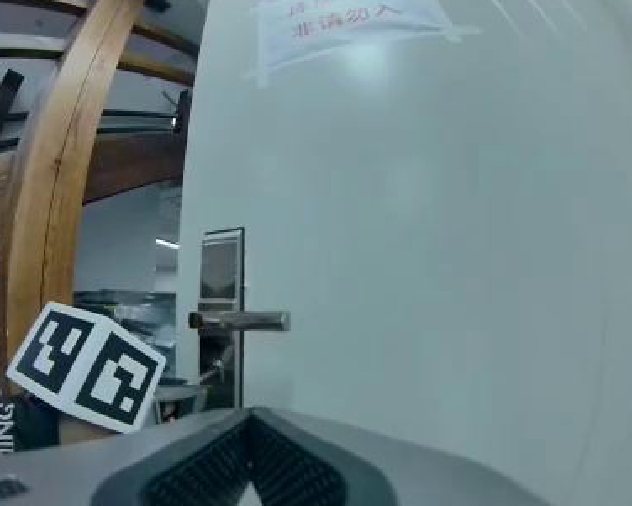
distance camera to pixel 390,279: 276mm
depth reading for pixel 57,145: 350mm
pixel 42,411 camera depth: 81mm
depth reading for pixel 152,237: 2518mm
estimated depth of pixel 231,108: 379mm
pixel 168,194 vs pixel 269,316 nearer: pixel 269,316
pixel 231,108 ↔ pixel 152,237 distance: 2748mm
